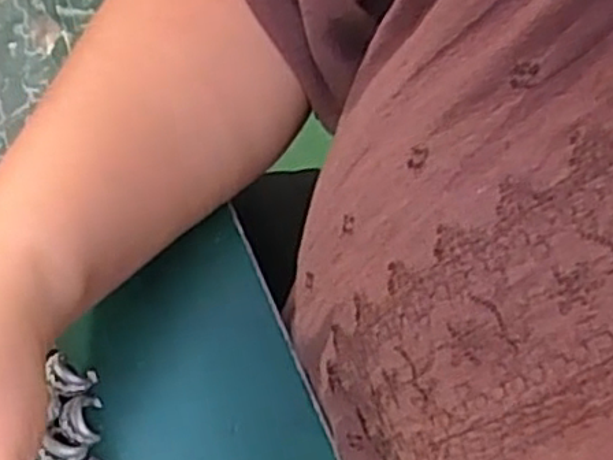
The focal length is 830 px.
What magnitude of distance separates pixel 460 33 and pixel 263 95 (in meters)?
0.102

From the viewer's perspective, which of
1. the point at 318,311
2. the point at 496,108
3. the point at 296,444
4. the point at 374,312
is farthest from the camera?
the point at 296,444

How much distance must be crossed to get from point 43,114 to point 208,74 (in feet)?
0.192

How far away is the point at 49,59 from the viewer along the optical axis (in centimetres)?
36.7

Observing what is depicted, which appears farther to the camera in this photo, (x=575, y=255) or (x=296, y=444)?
(x=296, y=444)

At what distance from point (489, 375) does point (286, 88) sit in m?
0.149

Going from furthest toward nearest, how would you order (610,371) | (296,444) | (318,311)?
1. (296,444)
2. (318,311)
3. (610,371)

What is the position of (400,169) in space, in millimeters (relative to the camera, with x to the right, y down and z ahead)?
(25, -16, 231)

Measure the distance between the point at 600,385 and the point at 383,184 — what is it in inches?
3.14

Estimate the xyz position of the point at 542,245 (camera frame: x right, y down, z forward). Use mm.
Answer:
(55, 4, 201)

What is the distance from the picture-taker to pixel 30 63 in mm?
366

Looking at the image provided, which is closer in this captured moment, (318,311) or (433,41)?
(433,41)

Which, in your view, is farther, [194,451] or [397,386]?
[194,451]

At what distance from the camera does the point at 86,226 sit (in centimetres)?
24.7

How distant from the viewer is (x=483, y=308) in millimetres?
209

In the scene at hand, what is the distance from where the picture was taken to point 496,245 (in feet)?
0.681

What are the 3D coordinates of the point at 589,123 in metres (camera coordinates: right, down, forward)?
(0.064, -0.024, 0.198)

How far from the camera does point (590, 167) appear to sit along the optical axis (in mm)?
196

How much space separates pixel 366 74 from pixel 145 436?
148 millimetres

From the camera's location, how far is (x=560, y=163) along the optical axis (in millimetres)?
201

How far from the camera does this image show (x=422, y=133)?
226mm

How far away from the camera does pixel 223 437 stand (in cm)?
29.4
